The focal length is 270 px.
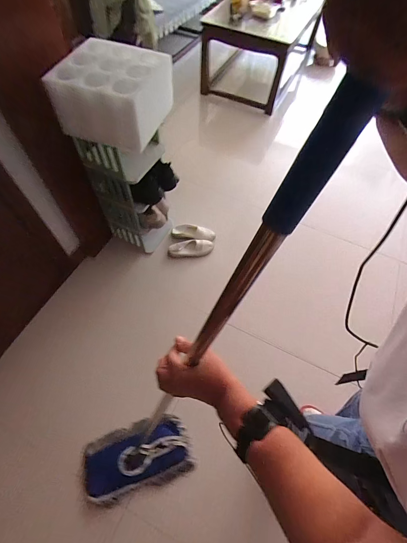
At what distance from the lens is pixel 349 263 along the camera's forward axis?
1.14 meters

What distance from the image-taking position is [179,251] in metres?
1.53

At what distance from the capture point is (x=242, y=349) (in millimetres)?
1329

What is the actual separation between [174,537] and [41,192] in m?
1.41

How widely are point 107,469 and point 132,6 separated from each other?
2552mm

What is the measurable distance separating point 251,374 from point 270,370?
9.4 centimetres

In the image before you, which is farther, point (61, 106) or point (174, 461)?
point (174, 461)

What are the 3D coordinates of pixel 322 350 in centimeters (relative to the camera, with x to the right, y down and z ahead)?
(55.6, 36.7, 126.1)

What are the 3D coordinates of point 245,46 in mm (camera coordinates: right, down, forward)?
(345, -1833, 2201)

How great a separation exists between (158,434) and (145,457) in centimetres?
9.2

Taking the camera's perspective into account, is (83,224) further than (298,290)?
Yes

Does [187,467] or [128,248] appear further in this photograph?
[128,248]

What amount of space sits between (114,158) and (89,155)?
108mm

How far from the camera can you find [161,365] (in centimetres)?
44.9

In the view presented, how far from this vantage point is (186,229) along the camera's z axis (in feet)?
5.22

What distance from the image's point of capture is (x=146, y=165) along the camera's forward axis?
1.14 meters

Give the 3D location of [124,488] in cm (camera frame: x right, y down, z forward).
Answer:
(-29.9, 81.6, 101.8)

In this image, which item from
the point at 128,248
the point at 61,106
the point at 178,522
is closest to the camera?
the point at 61,106

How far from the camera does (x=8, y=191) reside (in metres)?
1.04

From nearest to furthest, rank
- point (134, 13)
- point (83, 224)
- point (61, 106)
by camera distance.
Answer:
point (61, 106)
point (83, 224)
point (134, 13)

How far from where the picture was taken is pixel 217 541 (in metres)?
0.99

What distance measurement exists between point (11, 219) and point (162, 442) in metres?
1.11

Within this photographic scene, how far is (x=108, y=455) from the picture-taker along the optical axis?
1.05 m
